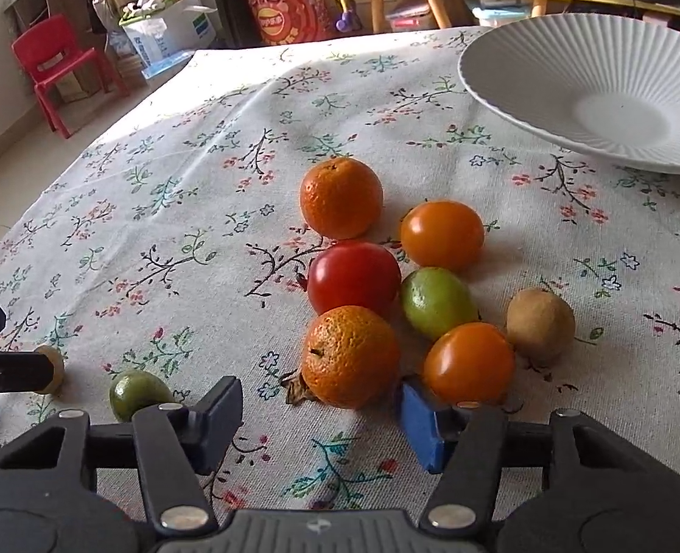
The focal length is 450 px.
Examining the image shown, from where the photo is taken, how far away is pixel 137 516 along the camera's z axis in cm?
15.0

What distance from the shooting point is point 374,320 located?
158mm

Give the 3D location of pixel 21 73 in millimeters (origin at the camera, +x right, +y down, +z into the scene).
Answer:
(-1692, -1104, 1809)

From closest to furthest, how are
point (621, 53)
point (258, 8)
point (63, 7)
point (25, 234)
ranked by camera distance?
point (621, 53) < point (25, 234) < point (258, 8) < point (63, 7)

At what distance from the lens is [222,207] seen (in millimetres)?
282

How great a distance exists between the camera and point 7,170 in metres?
1.577

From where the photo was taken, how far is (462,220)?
18.6cm

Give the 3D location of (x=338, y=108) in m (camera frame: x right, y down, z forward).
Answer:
(0.000, -0.127, 0.329)

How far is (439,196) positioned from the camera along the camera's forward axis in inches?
9.33

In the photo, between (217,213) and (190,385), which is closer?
(190,385)

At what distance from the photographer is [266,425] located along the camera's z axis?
0.172 metres

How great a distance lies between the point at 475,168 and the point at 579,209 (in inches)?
2.46

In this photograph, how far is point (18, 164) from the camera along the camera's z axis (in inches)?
61.94

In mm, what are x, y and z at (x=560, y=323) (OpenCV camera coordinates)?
(76, 16, 142)

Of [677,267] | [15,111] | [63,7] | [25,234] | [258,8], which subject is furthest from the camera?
[15,111]

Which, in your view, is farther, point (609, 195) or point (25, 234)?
point (25, 234)

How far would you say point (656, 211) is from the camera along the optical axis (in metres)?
0.186

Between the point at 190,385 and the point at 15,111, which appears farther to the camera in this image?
the point at 15,111

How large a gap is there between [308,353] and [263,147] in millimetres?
191

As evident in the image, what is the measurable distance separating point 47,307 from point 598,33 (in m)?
0.447

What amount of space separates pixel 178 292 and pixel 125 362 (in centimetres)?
4.9

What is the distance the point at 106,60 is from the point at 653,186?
203.9 cm

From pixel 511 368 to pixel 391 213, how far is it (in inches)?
4.72
